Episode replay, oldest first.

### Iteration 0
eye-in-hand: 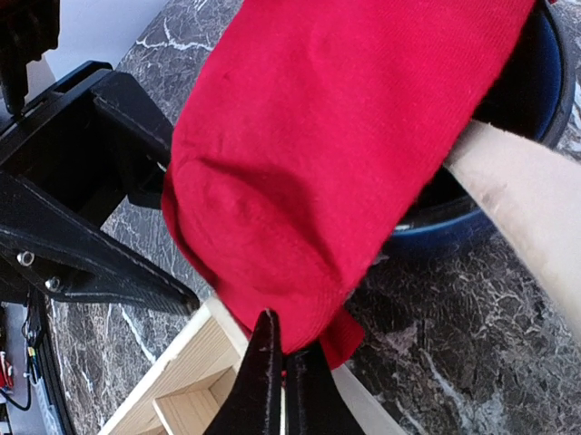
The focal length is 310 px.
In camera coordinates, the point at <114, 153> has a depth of 12.1cm.
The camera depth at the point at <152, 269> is 8.3cm.
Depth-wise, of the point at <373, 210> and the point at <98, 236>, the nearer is the point at <373, 210>.
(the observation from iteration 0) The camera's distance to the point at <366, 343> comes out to 12.8cm.

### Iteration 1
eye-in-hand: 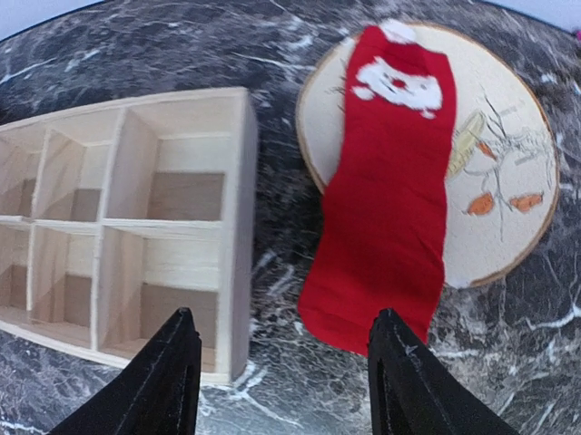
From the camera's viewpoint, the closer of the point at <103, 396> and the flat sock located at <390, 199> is the point at <103, 396>.
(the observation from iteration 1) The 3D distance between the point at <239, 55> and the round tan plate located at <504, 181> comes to 23.0cm.
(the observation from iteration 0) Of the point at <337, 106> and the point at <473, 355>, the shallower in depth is the point at <337, 106>.

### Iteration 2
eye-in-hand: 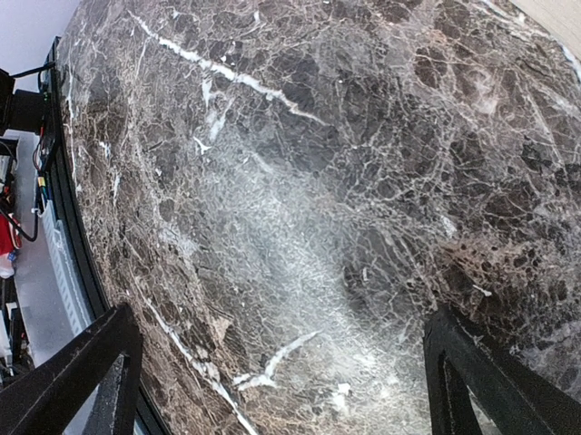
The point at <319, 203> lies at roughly 14.0cm from the camera.
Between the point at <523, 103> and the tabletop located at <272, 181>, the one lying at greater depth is the tabletop located at <272, 181>.
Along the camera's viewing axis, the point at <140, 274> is 21.8cm out.
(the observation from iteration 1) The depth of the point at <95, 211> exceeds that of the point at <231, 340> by 6.9cm.
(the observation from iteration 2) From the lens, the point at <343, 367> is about 13.2cm away.
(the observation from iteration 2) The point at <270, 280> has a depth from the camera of 15.4cm.
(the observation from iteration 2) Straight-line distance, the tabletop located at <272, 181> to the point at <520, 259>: 11.7cm.
